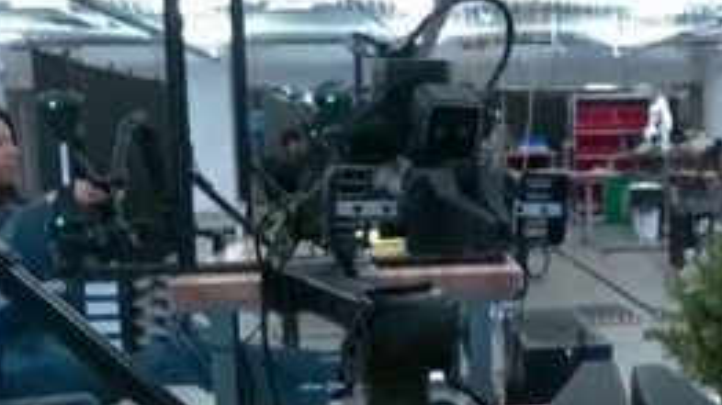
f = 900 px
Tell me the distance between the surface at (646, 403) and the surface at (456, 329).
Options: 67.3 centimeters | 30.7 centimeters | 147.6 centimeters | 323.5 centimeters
67.3 centimeters
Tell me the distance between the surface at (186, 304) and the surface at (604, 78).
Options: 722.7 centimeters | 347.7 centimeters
347.7 centimeters
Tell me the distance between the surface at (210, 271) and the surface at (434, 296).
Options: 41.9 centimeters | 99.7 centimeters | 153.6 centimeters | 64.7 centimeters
153.6 centimeters
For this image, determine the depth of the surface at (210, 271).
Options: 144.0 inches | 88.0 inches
88.0 inches
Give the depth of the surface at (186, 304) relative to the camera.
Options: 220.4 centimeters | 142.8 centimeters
220.4 centimeters
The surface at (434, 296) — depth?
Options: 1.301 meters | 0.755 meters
0.755 meters
